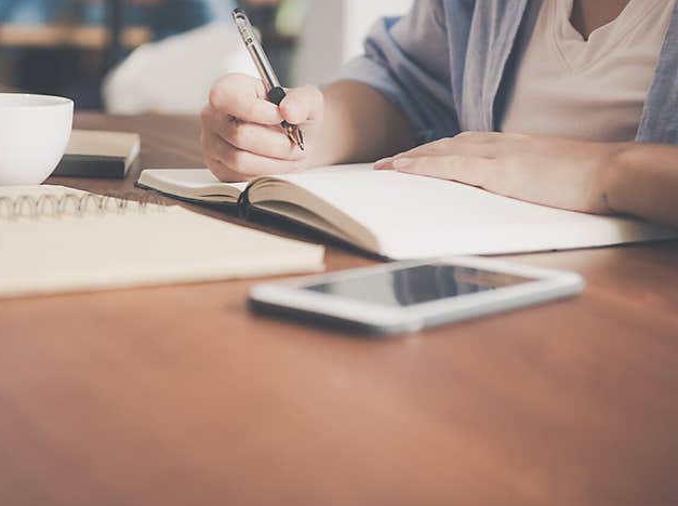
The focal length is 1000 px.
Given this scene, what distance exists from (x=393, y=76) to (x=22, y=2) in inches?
141

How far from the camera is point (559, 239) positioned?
27.4 inches

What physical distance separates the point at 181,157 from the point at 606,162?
1.67 feet

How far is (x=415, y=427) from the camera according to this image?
0.37m

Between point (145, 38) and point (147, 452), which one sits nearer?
point (147, 452)

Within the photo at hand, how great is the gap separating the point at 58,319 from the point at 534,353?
0.22m

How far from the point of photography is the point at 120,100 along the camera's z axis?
255 centimetres

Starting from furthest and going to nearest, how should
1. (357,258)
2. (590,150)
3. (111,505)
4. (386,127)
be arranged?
1. (386,127)
2. (590,150)
3. (357,258)
4. (111,505)

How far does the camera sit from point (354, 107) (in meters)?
1.09

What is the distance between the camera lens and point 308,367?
42 centimetres

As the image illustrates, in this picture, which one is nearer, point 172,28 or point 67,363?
point 67,363

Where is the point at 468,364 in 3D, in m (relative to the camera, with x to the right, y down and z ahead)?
(0.06, 0.05, 0.44)

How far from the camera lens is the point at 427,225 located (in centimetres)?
64

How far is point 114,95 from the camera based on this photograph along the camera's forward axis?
2.55 m

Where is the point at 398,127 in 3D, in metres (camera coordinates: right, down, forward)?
(0.07, -0.15, 1.16)

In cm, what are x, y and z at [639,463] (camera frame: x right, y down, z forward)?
(10, 7, 35)

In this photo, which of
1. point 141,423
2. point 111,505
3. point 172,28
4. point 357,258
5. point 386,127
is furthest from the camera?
point 172,28

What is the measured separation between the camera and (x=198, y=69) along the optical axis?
2.53 m

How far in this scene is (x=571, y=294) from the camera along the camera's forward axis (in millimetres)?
567

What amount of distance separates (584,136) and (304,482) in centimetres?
82

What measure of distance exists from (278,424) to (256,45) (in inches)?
22.7

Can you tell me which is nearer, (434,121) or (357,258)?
(357,258)

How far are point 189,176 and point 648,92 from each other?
43 cm
